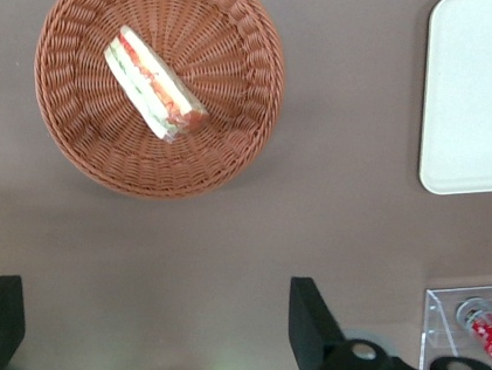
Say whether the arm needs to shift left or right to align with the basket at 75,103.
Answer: left
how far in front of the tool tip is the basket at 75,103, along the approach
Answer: 42.1 cm
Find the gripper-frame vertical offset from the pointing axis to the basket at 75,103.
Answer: 2.7 cm up
